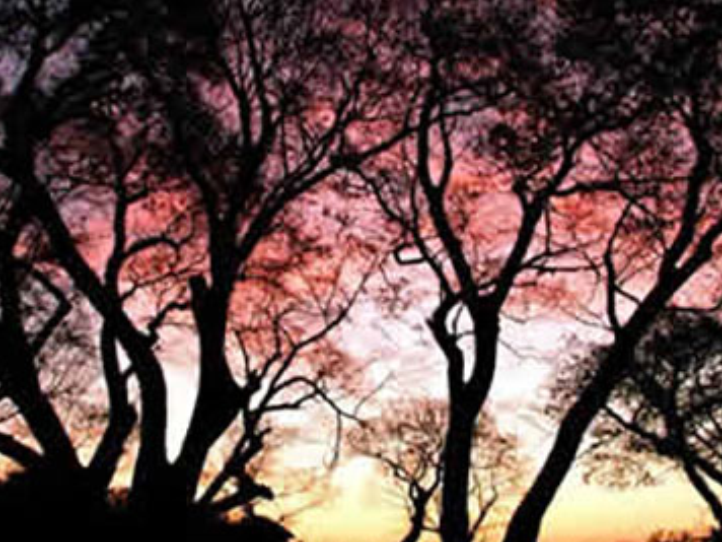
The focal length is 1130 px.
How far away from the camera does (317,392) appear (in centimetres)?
2559

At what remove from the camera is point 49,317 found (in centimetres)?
2482

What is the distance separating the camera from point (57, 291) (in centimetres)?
2278

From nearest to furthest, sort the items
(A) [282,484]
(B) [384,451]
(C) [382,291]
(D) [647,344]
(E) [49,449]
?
(E) [49,449] → (C) [382,291] → (D) [647,344] → (A) [282,484] → (B) [384,451]

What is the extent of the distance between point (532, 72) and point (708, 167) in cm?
384

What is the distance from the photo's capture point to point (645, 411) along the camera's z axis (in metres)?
33.2

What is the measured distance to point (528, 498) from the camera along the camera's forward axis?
67.0 feet

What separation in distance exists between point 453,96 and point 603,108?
3.08 m

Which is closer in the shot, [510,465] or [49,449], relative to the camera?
[49,449]

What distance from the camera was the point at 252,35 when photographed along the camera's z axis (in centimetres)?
2238

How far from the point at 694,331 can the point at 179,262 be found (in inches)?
469

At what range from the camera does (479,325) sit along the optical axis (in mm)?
21758

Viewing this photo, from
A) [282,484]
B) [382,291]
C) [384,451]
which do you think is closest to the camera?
[382,291]

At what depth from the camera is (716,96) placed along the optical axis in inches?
831

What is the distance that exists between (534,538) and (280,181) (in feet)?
27.7

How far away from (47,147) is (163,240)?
115 inches

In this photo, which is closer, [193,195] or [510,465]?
[193,195]

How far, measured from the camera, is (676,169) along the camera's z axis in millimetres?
22037

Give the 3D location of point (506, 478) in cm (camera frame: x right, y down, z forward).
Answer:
(626, 892, 4860)

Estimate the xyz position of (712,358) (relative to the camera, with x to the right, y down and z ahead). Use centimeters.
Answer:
(907, 225, 2878)

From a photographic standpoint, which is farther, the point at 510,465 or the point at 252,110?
the point at 510,465

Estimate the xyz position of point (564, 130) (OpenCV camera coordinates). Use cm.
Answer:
(393, -270, 2153)

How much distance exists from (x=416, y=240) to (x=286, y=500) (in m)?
13.3
